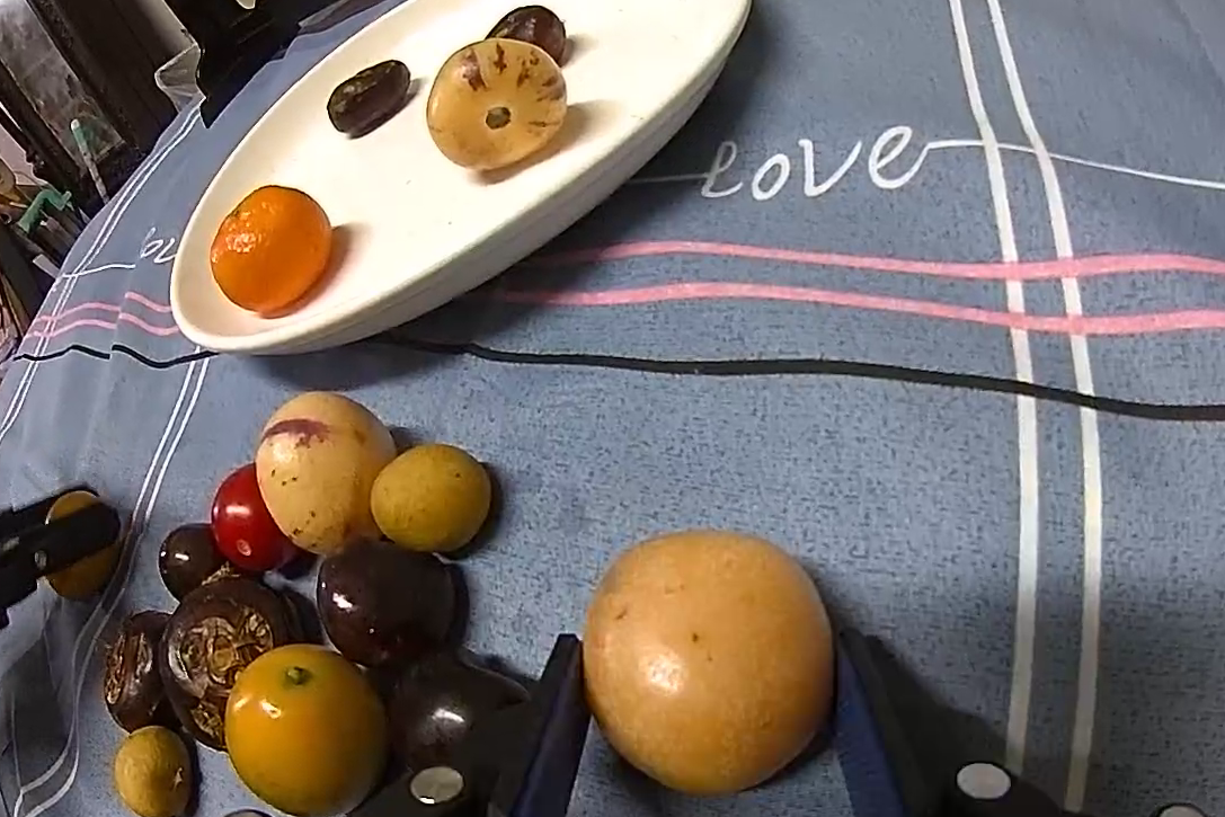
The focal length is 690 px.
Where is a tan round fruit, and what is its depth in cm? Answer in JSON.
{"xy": [707, 628], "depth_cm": 10.1}
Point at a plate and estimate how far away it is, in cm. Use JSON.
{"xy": [650, 7], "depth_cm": 23.6}
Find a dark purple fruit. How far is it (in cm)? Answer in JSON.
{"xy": [387, 603], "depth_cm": 13.2}
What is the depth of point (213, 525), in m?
0.155
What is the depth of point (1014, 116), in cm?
16.2
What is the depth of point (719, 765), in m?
0.099
